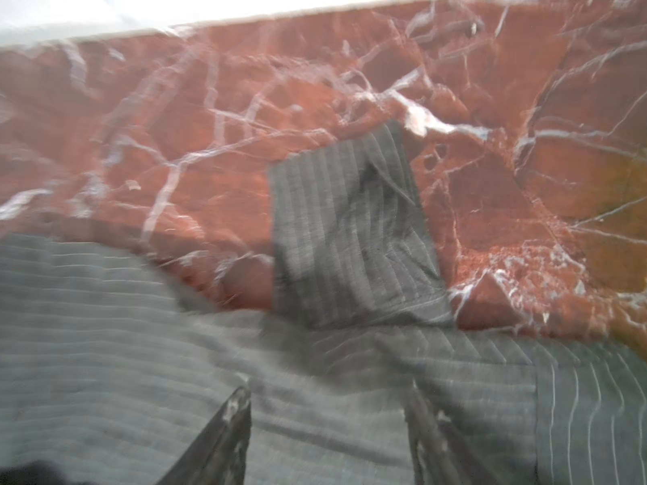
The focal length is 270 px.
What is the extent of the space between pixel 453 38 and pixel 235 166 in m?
0.211

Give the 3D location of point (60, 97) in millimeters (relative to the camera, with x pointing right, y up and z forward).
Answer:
(-298, 154, 311)

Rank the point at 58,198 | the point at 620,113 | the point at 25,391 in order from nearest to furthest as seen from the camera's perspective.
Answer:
the point at 620,113
the point at 25,391
the point at 58,198

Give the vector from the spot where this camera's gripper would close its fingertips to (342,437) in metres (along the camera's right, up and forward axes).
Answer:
(0.015, -0.086, 0.109)

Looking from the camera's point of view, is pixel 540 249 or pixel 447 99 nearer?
pixel 540 249

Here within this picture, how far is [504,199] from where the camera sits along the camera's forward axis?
0.204 metres

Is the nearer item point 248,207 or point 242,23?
point 248,207

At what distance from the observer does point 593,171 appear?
19.4 centimetres

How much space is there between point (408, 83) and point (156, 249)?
0.885ft

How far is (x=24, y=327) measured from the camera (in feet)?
0.891

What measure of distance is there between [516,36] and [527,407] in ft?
0.835

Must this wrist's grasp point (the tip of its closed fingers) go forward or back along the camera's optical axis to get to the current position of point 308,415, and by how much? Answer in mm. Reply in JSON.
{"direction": "forward", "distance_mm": 115}

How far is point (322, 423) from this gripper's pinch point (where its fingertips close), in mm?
137

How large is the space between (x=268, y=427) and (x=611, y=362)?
9.44 inches

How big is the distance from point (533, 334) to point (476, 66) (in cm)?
19.6

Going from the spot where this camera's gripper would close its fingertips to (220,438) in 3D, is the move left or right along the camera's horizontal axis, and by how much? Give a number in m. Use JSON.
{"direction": "left", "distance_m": 0.026}

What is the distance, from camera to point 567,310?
189 mm

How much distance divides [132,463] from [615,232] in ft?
1.396

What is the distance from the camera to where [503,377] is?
0.174m

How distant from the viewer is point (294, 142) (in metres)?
0.245

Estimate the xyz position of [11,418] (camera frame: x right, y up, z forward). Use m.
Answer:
(-0.290, -0.153, 0.253)

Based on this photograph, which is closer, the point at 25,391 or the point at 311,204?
the point at 311,204

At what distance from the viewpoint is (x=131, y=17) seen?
30.3 cm

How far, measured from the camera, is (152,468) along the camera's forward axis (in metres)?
0.241

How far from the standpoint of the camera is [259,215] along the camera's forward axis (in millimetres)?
245

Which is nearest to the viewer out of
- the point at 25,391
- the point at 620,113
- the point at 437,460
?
the point at 437,460

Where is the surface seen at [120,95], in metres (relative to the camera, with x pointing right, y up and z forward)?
(-0.216, 0.147, 0.293)
